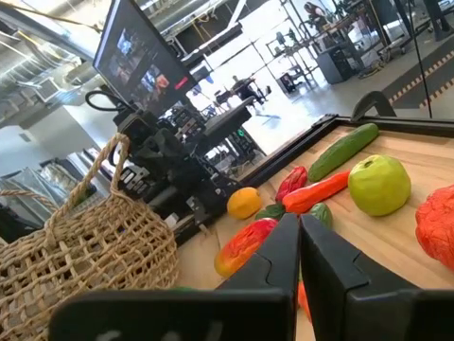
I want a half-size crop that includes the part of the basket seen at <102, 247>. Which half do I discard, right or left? right
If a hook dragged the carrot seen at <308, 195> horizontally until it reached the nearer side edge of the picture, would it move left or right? right
